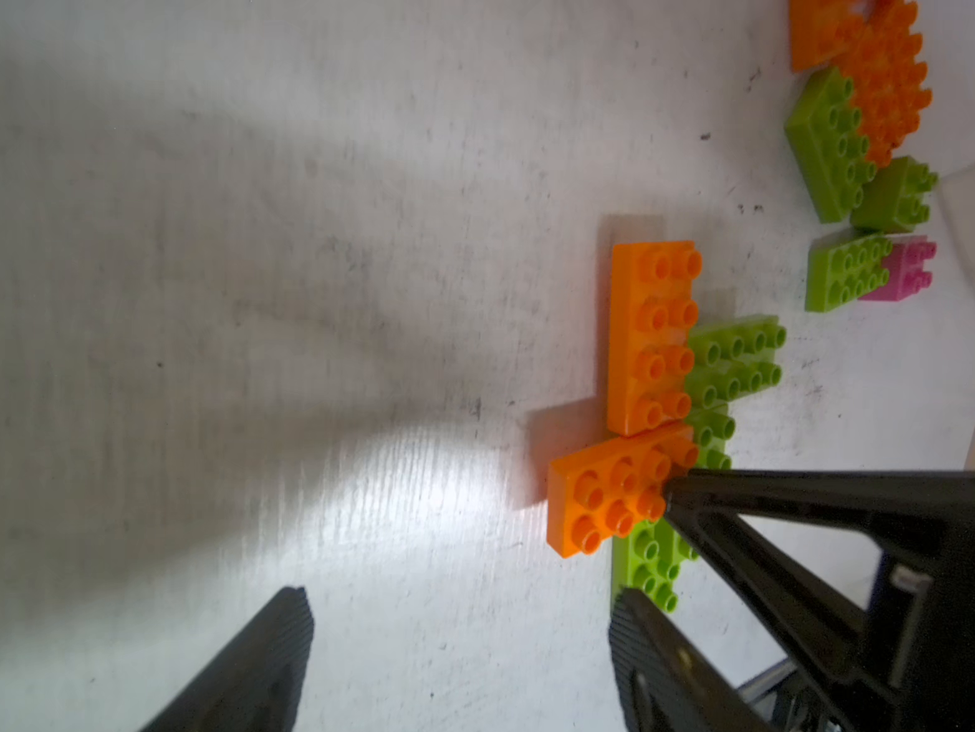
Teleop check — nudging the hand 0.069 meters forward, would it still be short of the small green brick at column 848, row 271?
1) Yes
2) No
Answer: 1
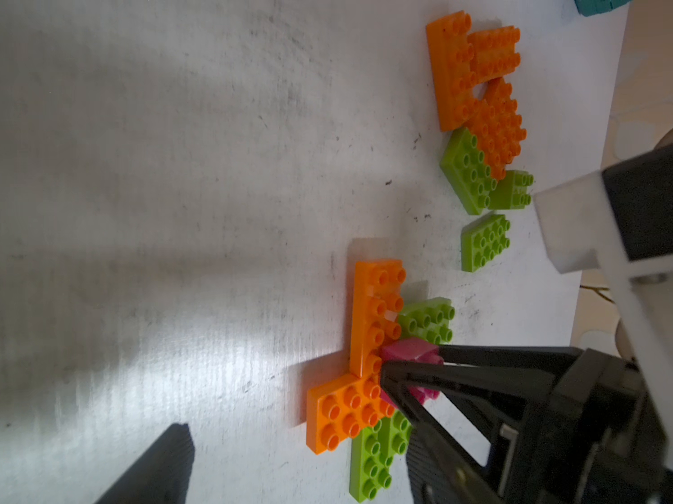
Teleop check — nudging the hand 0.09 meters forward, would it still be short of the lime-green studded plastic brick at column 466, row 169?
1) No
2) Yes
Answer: 2
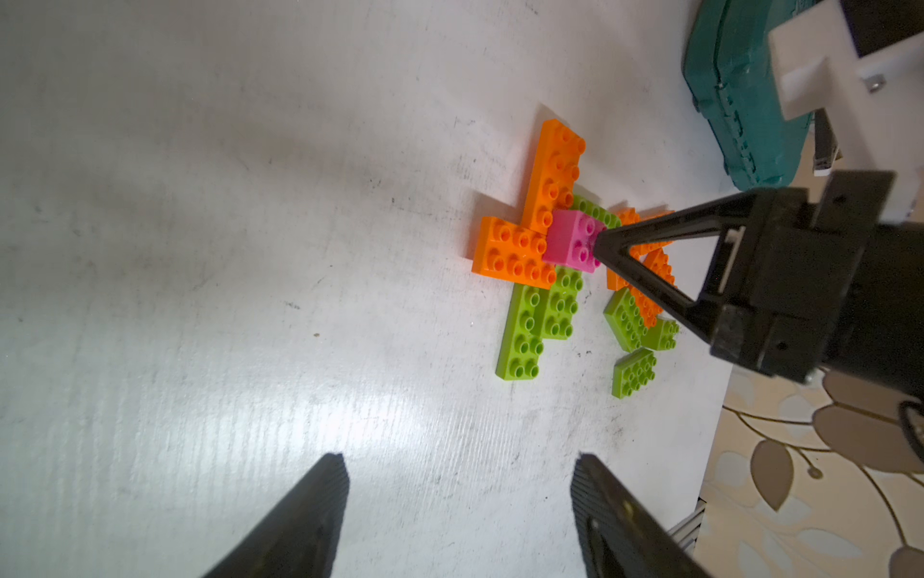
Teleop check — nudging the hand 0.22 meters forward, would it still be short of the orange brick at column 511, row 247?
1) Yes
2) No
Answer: 2
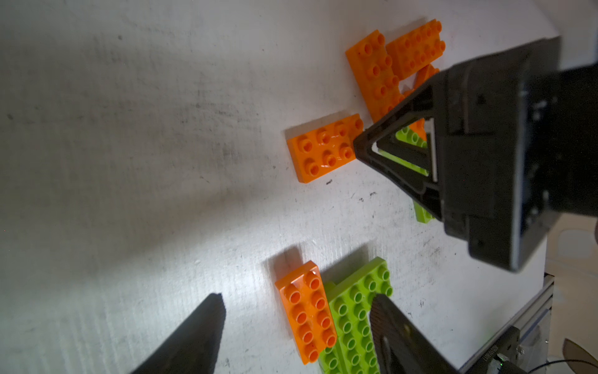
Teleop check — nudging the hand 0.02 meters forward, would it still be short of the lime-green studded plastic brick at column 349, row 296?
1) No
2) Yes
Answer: 2
